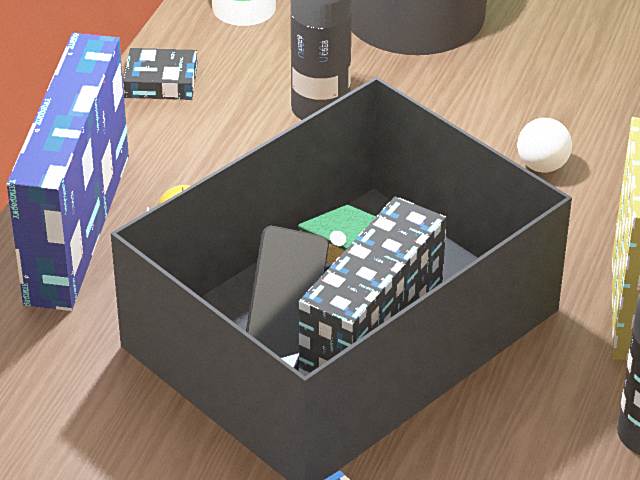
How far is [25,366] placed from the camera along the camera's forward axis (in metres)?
2.145

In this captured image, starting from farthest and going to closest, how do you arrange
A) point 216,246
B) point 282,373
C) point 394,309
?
point 216,246 → point 394,309 → point 282,373

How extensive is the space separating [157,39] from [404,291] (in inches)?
27.90

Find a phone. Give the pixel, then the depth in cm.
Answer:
[283,286], 211.3 cm

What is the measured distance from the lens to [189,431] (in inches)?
81.64

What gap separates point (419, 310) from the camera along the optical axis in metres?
1.987

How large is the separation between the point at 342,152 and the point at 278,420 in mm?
427

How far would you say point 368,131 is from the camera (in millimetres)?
2300

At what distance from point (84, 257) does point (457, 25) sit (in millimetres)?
636

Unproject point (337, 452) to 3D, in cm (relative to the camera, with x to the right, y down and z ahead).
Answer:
(1.8, 22.1, 201.3)

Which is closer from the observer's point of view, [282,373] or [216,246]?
[282,373]

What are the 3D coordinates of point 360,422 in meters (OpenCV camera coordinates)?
(0.042, 0.190, 2.016)

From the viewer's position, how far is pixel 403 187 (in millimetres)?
2321

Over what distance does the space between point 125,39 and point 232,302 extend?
1531mm

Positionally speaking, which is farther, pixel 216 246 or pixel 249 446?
pixel 216 246

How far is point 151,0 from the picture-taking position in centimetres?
375.2

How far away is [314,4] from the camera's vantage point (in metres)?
2.345

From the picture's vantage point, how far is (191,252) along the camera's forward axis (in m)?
2.169
